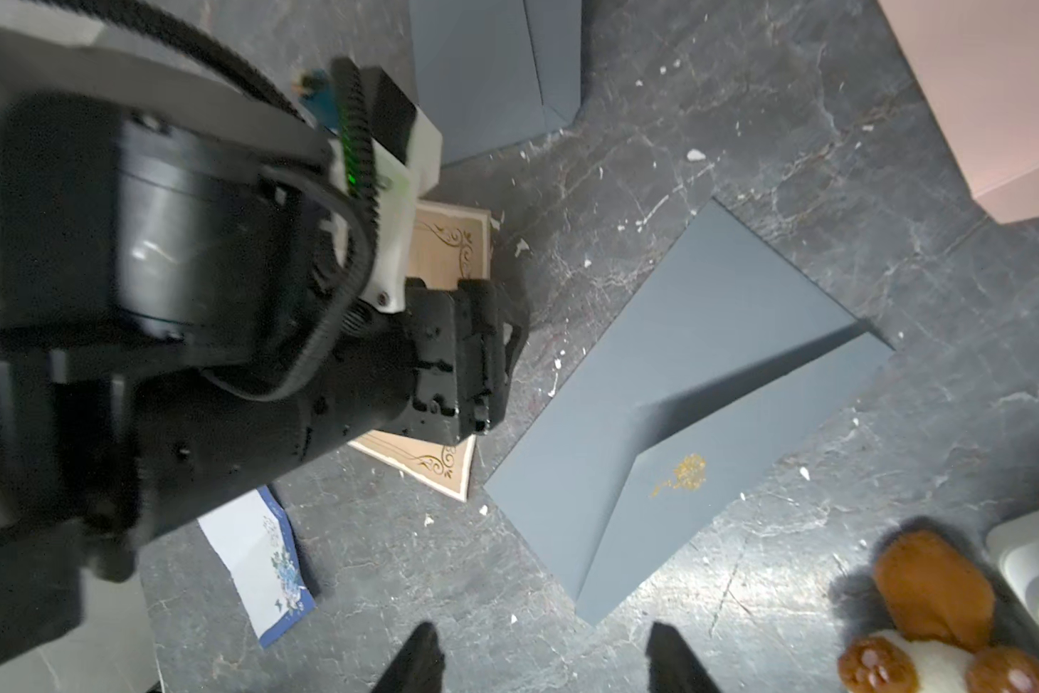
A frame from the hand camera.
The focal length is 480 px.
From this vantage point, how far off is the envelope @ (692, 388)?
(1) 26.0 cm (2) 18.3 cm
1

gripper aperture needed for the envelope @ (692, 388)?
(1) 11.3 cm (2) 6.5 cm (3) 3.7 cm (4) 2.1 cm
1

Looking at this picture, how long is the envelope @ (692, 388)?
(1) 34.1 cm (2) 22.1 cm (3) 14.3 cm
2

